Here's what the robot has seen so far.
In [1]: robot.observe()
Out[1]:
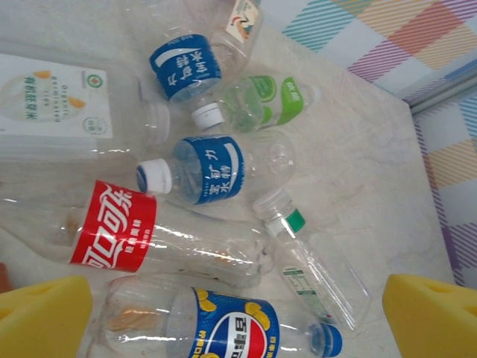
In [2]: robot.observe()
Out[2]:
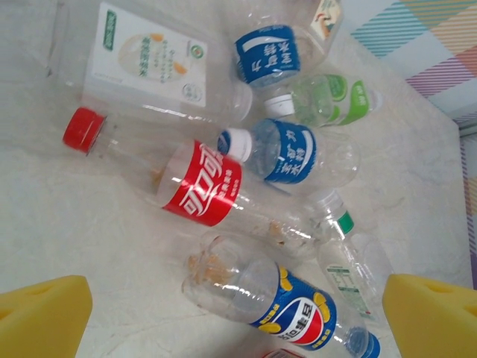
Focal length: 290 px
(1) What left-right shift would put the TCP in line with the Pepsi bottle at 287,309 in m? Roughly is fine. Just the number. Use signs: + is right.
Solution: 0.04
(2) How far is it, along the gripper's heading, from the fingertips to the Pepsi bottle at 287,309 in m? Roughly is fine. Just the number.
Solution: 0.10
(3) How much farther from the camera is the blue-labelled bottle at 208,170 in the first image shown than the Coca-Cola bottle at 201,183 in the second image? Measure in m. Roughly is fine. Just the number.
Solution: 0.04
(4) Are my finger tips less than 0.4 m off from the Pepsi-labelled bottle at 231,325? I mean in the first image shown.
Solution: yes
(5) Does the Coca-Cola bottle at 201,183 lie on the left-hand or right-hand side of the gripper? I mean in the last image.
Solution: left
